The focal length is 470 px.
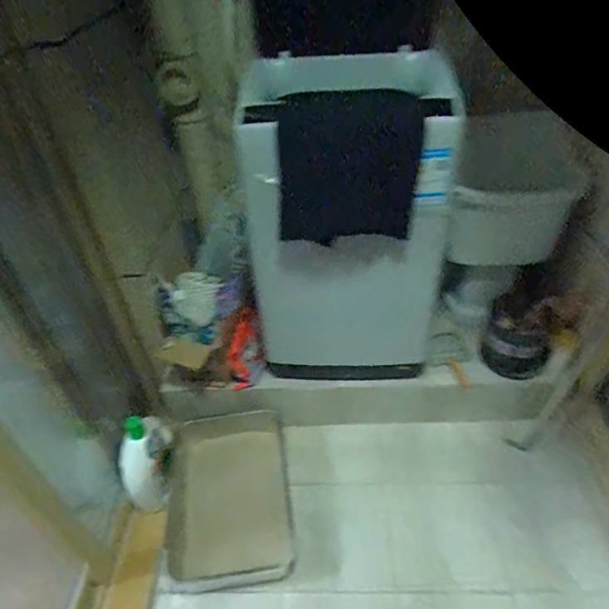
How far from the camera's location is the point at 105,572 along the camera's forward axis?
1.42m

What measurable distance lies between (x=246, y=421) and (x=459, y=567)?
0.75 meters

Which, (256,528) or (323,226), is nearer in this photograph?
(323,226)

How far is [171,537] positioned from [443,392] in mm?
955

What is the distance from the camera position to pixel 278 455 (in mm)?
1515

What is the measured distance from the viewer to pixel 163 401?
1.52m

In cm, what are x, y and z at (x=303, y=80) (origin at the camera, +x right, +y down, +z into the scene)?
(-0.3, -60.8, 128.2)

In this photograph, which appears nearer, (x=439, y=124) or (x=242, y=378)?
(x=439, y=124)

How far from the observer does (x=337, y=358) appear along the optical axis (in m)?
1.47

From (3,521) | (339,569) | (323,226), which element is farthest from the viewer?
(3,521)

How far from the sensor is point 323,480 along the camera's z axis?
151.6cm

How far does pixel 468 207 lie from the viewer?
1.32 metres

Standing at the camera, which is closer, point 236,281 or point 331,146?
point 331,146

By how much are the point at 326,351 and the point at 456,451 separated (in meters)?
0.55

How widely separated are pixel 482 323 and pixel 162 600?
3.999ft

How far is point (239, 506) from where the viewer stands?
1413 mm

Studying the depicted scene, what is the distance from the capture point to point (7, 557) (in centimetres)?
145.9

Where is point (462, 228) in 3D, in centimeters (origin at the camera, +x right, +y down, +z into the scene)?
(45.7, -22.0, 136.7)

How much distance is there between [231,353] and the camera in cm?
146.2

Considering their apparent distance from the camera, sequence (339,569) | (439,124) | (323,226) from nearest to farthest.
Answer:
(439,124) < (323,226) < (339,569)

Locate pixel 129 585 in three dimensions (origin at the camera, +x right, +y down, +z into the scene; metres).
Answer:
(-0.486, 0.781, 1.316)

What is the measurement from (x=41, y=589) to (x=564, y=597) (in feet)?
4.84

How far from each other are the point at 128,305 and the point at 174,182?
367 mm
